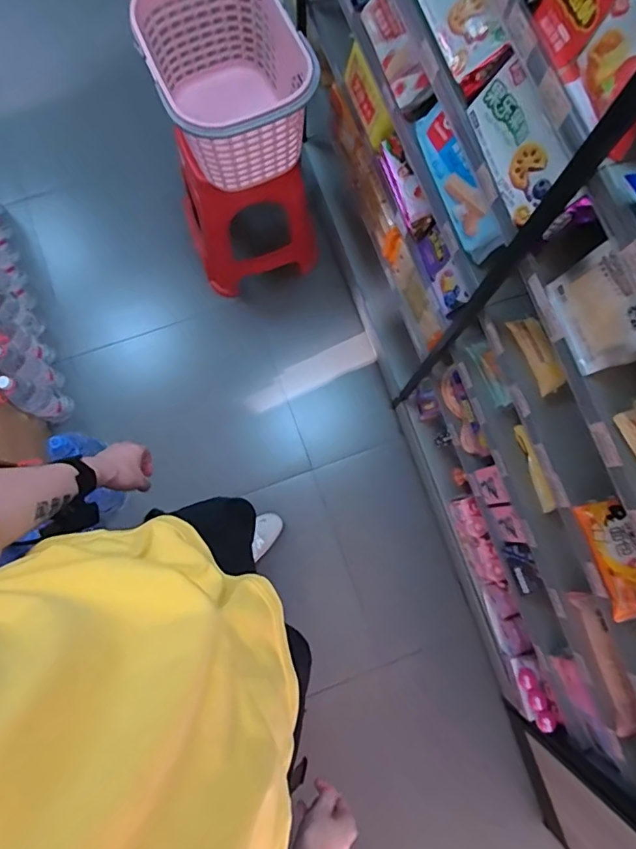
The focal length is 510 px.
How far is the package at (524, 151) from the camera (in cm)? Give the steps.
Edges: (513, 56), (519, 227)
Actual size ≈ 23.1 cm
Size in the image = √((519 - 513)² + (227 - 56)²) = 171 px
Distance = focal length · actual size / size in the image = 510 · 23.1 / 171 = 68.9 cm
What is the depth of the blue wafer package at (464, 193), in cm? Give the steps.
Edges: (425, 115), (489, 255)
Actual size ≈ 26.1 cm
Size in the image = √((489 - 425)² + (255 - 115)²) = 154 px
Distance = focal length · actual size / size in the image = 510 · 26.1 / 154 = 86.4 cm
